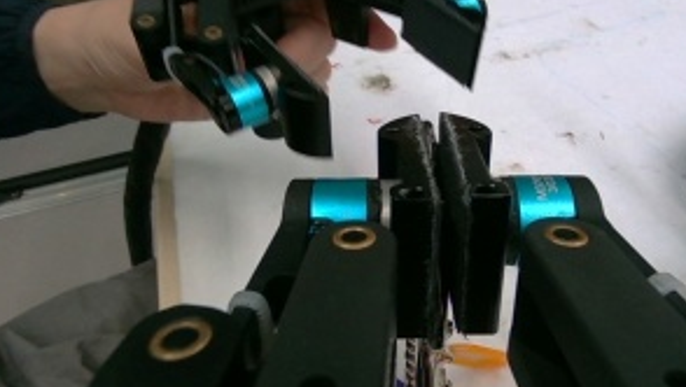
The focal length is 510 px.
**Question:** How far is the surface at <59, 229> to the surface at <519, 127>? Measure in mm.
**Answer:** 1347 millimetres

**Question:** Tell me how far into the scene the surface at <519, 127> sits, measured from the camera. Measure in mm.
**Answer:** 344 millimetres

**Question:** Camera distance of the surface at <59, 229>? Measure in mm.
**Answer:** 1378 millimetres

